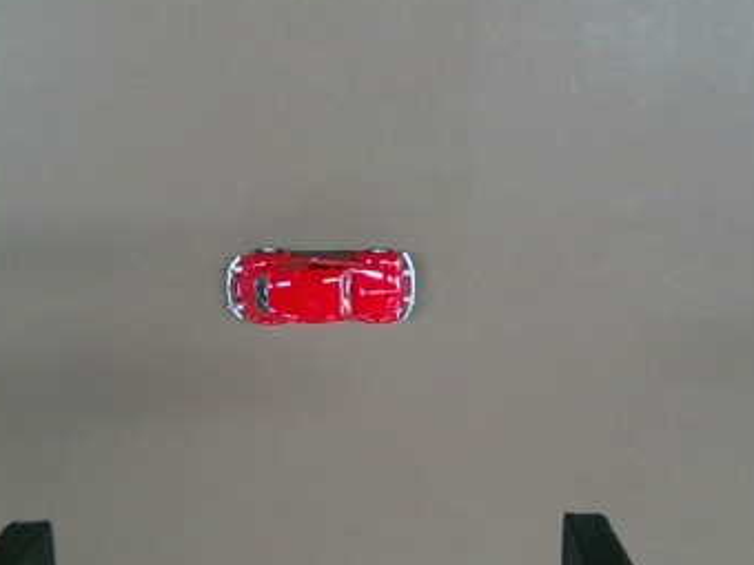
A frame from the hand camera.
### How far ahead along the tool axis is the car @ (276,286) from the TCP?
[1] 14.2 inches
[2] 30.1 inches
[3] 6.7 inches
[1] 14.2 inches

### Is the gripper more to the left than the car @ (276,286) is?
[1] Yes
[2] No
[2] No

